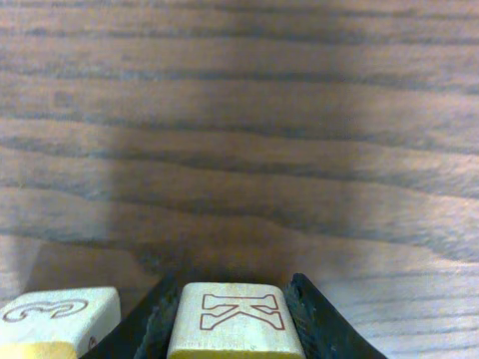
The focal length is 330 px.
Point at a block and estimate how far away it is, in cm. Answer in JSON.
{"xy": [233, 320], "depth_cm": 7.5}
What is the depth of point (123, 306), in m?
0.10
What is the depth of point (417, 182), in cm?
10.1
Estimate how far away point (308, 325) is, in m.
0.07
